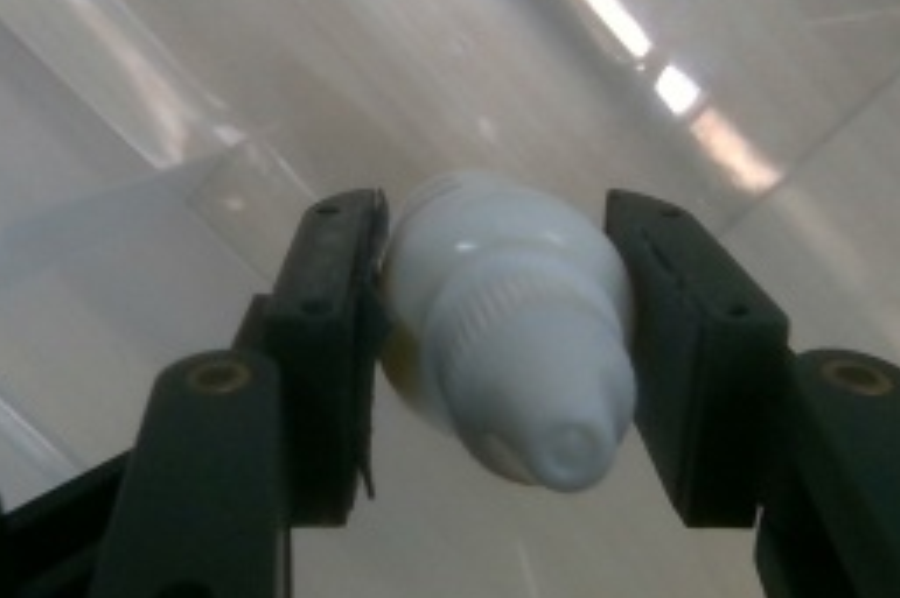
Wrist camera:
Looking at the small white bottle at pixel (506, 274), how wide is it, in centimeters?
roughly 2.5 cm
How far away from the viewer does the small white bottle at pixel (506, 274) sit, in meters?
roughly 0.078 m
